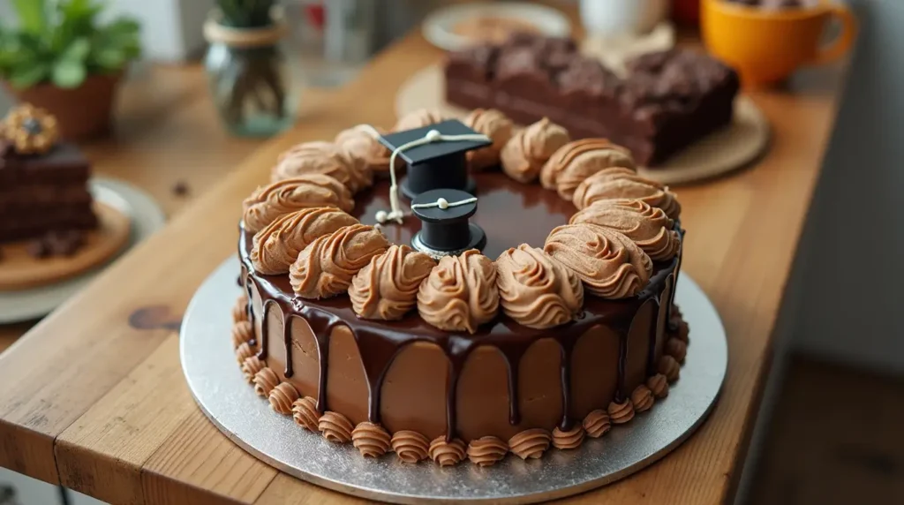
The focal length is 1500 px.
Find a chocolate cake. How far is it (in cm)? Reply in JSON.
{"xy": [463, 311], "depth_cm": 68.9}
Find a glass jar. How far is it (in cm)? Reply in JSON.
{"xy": [251, 78], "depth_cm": 109.7}
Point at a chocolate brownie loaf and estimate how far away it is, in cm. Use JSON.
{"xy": [597, 93], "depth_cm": 101.0}
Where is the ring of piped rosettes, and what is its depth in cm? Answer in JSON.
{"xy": [463, 279], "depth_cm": 69.8}
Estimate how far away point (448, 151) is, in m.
0.776
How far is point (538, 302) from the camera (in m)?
0.691
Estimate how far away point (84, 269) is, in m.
0.947
